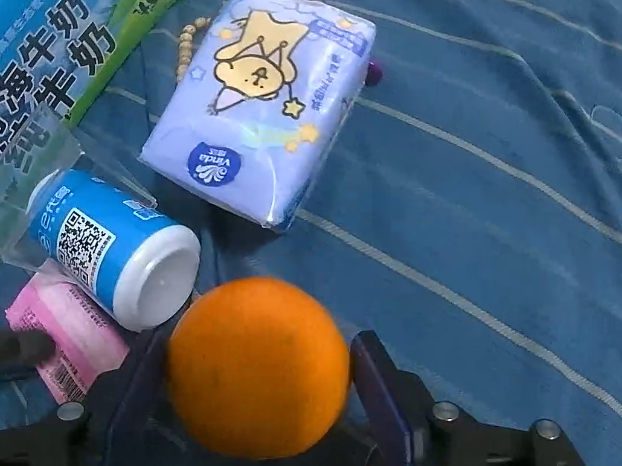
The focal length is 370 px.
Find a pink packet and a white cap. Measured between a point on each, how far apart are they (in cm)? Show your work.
Pink packet: pixel (86, 338), depth ≈ 15.3 cm
White cap: pixel (157, 280), depth ≈ 14.5 cm
Difference in the image plane ≈ 4.7 cm
Depth difference = 15.3 − 14.5 = 0.8 cm
Distance = √(difference in the image plane² + depth difference²) = √(4.7² + 0.8²) = 4.8 cm
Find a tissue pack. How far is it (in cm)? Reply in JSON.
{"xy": [244, 133], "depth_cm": 13.4}
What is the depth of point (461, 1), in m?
0.166
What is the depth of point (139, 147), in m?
0.203
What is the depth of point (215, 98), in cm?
13.8
